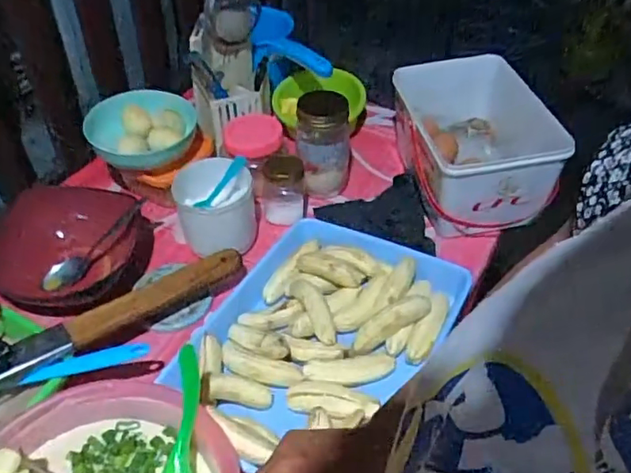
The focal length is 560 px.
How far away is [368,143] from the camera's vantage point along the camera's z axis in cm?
89.3

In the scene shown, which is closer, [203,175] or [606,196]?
[606,196]

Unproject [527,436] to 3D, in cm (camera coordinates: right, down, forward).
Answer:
(8.2, 7.7, 21.4)

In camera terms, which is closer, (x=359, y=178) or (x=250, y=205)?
(x=250, y=205)

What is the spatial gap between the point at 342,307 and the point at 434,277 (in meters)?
0.11

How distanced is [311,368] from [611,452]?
0.43 metres

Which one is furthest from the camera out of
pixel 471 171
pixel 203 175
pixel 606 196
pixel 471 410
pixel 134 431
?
pixel 203 175

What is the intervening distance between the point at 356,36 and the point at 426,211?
34.9 centimetres

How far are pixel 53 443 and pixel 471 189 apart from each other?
1.697 ft

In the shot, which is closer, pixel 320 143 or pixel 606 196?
pixel 606 196

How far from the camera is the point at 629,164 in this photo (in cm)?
30.3

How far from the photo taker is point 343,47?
3.150ft

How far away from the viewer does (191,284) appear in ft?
2.12

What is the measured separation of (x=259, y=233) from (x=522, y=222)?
35.0cm

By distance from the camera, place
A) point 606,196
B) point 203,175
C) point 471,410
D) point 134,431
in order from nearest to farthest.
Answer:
point 471,410, point 606,196, point 134,431, point 203,175

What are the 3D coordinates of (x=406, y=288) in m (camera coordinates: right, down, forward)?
(0.103, 0.059, 0.628)

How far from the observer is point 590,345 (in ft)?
0.69

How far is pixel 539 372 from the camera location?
22.5 cm

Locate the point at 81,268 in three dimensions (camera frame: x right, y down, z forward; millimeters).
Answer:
(-298, 41, 706)

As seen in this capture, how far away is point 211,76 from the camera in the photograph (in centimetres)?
79.6

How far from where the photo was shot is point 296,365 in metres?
0.59

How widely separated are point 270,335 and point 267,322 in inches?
1.76

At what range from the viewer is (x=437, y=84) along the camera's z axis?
798 mm
